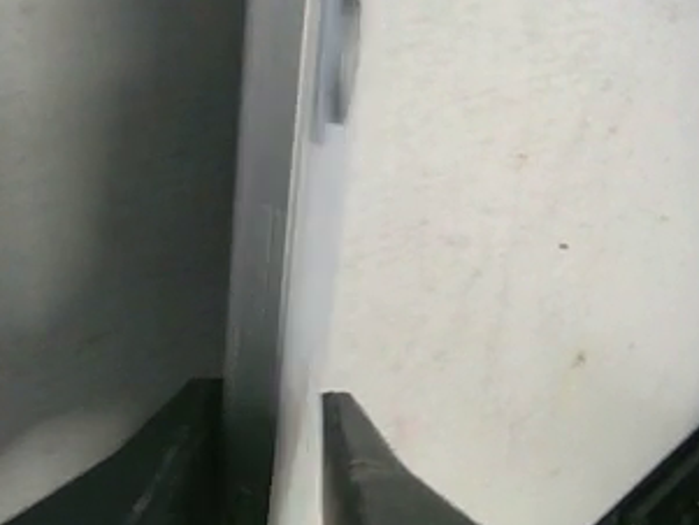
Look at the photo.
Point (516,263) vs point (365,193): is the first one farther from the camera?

yes

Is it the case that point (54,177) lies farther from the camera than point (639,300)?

no

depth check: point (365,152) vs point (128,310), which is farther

point (365,152)

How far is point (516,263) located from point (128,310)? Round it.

roughly 13 centimetres

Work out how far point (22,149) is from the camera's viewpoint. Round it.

roughly 13 centimetres

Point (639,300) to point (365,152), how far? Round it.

roughly 19 centimetres

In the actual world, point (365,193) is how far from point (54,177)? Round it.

roughly 8 centimetres

